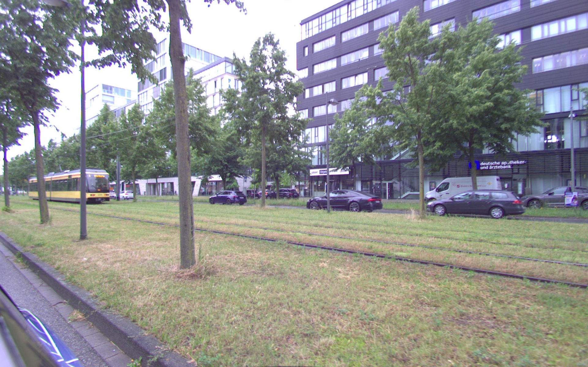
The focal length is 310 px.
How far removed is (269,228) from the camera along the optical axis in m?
10.6

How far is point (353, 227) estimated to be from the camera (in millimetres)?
10740

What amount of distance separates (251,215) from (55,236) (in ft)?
28.6

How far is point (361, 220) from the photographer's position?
44.3ft

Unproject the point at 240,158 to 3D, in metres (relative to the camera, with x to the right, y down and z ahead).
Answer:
(-6.39, -3.01, 39.67)

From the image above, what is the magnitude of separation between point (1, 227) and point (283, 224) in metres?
10.5

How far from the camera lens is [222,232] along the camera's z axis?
9.69 meters

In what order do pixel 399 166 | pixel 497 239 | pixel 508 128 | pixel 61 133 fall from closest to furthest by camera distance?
pixel 497 239
pixel 61 133
pixel 508 128
pixel 399 166

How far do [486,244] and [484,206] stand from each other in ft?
34.3

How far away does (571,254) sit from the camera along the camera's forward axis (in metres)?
5.90

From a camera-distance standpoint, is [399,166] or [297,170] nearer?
[297,170]

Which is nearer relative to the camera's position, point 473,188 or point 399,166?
point 473,188

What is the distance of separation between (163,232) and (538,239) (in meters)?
10.7

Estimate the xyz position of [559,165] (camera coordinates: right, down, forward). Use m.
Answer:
(25.65, -1.53, 28.99)

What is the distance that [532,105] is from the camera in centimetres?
1905

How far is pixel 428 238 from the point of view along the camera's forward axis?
26.4 feet

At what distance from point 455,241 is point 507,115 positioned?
51.9 ft

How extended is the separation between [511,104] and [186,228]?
71.8 ft

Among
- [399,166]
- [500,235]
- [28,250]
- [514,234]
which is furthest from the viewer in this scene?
[399,166]

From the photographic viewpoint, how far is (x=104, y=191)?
1188 inches

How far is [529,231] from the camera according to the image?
9.72 metres

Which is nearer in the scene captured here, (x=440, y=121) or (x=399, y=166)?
(x=440, y=121)

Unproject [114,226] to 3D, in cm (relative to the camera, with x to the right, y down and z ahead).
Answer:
(-684, 166, 1197)
